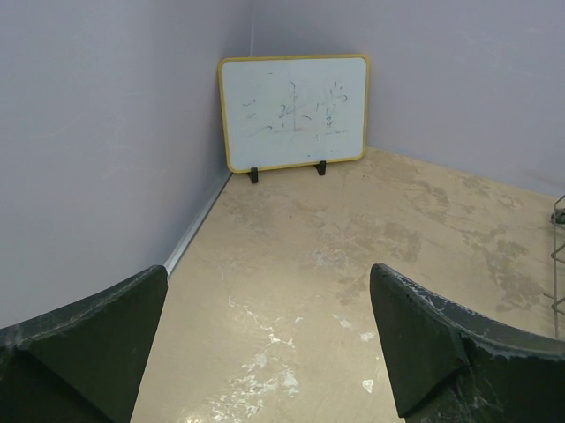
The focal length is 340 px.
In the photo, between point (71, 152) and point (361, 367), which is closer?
point (71, 152)

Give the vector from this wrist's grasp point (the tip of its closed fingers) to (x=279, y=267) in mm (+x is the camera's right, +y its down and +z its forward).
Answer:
(-5, 65, 437)

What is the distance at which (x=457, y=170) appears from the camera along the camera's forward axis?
2.573 feet

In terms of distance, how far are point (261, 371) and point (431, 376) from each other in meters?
0.435

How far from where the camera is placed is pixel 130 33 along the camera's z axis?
38.4 centimetres

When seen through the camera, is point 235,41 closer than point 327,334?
No

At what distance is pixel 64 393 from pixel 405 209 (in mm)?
684

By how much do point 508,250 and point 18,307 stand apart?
2.496ft

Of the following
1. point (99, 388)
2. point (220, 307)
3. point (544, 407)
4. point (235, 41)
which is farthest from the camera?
point (235, 41)

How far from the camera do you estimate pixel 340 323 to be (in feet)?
1.745

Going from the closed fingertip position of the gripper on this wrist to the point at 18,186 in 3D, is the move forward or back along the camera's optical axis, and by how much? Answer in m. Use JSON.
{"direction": "forward", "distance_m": 0.156}

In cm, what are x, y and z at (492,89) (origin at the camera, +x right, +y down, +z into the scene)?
(39.3, -24.0, 65.1)

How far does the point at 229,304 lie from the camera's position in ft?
1.760

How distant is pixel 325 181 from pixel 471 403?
2.187 feet

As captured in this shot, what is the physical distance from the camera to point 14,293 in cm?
33.0

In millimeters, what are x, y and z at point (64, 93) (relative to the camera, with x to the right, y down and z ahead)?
(-213, -115, 324)

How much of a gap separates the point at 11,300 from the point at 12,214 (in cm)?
8.8

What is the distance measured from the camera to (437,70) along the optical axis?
65.9 cm

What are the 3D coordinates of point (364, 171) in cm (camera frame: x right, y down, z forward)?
(16.9, -9.5, 75.4)

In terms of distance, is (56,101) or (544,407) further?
(56,101)

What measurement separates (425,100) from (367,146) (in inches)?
6.35

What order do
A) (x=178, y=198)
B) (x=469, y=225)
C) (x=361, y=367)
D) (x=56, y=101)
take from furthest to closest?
(x=469, y=225) → (x=178, y=198) → (x=361, y=367) → (x=56, y=101)

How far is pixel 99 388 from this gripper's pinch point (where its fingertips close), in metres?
0.073

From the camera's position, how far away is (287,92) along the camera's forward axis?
65.7 centimetres

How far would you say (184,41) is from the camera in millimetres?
489

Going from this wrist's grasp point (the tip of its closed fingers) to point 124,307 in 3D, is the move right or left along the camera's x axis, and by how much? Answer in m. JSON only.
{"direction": "left", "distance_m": 0.044}

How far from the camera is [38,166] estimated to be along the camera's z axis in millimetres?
319
